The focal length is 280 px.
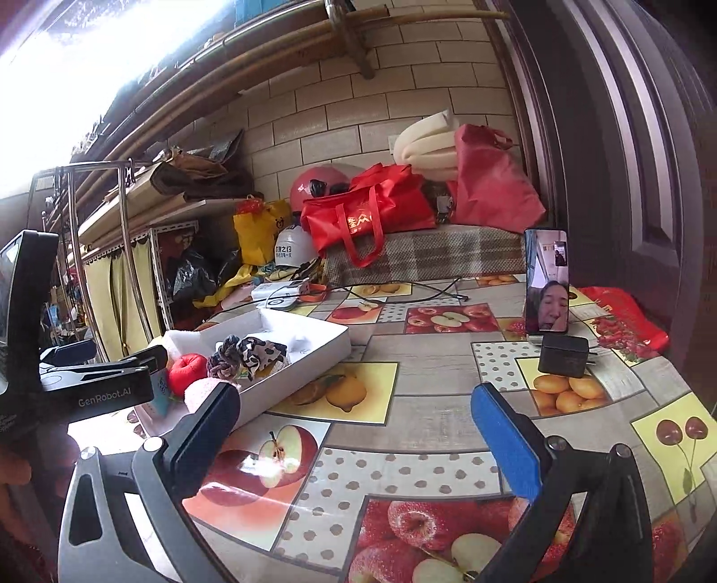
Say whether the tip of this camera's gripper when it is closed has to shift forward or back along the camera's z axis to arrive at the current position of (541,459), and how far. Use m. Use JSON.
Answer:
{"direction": "back", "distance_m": 0.074}

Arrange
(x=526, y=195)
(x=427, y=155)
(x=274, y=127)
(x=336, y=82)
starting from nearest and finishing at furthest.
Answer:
(x=526, y=195) < (x=427, y=155) < (x=336, y=82) < (x=274, y=127)

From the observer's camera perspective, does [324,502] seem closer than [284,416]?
Yes

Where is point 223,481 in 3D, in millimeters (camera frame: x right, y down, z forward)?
(-120, 161, 193)

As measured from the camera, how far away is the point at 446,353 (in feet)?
1.204

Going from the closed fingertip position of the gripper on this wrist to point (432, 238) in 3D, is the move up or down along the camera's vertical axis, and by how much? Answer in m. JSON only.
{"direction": "up", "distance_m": 0.225}

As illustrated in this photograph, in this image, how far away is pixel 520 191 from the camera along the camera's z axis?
610 millimetres

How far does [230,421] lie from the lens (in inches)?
3.63

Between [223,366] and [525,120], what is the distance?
1084 millimetres

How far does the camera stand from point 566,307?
32.4 centimetres

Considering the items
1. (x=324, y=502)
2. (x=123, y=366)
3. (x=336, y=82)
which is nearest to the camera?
(x=123, y=366)

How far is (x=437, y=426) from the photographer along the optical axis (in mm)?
240

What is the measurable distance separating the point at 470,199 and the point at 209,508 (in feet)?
2.725

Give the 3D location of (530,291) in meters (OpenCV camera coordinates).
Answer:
(0.259, -0.018, 0.349)

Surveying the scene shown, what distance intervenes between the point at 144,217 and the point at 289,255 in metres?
0.640

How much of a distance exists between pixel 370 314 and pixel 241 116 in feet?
4.241

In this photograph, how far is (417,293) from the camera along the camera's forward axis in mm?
625

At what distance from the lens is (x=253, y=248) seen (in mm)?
1016

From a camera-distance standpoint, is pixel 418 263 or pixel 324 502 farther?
pixel 418 263

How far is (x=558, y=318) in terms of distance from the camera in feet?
1.081

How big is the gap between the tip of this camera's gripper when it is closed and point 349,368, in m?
0.243

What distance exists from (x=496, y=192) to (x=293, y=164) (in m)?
0.890

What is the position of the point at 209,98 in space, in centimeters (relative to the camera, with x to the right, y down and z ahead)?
(-71.8, -100.6, 93.1)

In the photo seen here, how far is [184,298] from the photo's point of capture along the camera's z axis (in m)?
1.059

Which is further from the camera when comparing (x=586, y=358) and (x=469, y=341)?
(x=469, y=341)

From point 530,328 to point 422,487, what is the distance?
293 millimetres

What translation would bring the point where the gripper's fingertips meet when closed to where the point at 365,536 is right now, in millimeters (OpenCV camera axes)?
(6, 124, 12)
